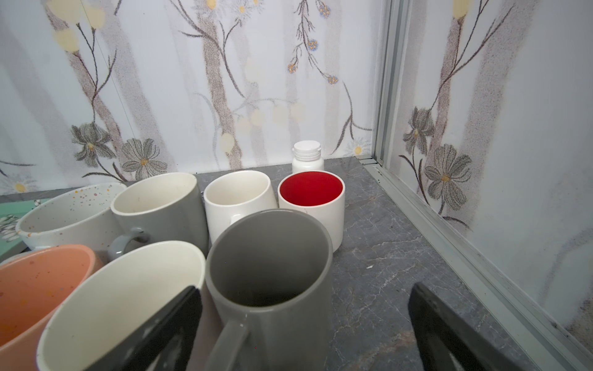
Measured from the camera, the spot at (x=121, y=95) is 18 inches away.
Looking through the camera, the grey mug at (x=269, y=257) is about 7 inches away.
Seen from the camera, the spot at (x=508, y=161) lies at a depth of 10 inches.
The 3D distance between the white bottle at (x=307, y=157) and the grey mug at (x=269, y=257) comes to 6 inches.
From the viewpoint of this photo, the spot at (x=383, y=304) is 9 inches away.
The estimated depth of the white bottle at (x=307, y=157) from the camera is 12 inches.
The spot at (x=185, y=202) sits 9 inches from the camera.
